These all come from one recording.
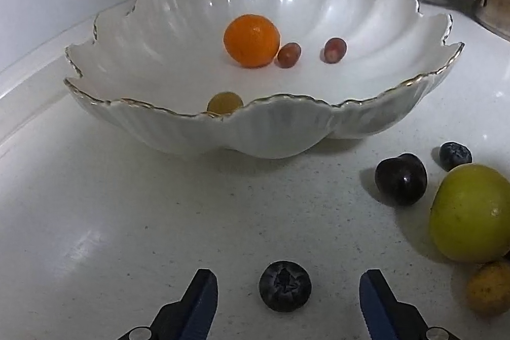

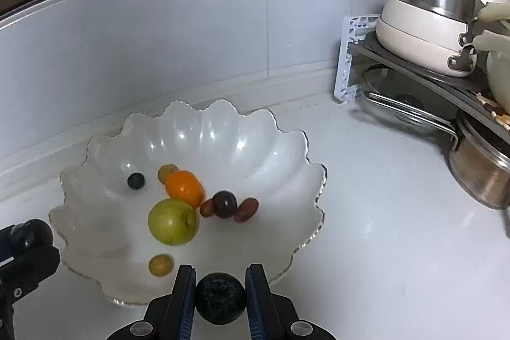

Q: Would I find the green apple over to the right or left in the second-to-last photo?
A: Right
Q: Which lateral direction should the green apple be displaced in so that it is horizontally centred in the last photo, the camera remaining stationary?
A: Right
